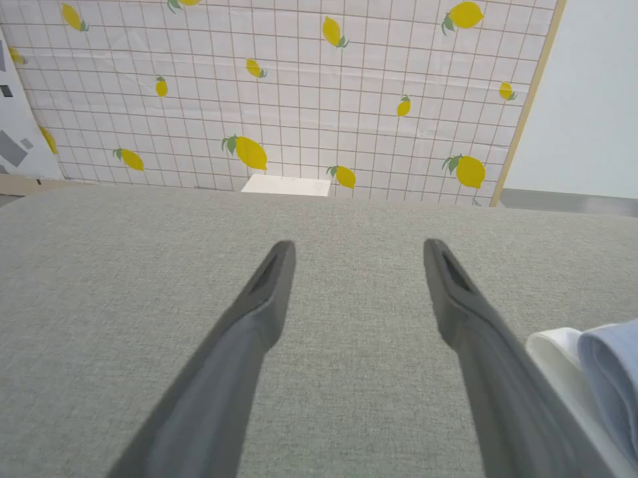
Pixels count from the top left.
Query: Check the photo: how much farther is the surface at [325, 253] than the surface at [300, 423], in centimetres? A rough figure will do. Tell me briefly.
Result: In this image, the surface at [325, 253] is behind the surface at [300, 423] by roughly 11 cm.
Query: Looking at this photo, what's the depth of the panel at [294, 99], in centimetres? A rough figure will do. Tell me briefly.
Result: The panel at [294, 99] appears at a camera distance of 78 cm.
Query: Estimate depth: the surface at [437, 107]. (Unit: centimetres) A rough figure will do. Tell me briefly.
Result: The surface at [437, 107] is at a depth of 75 cm.
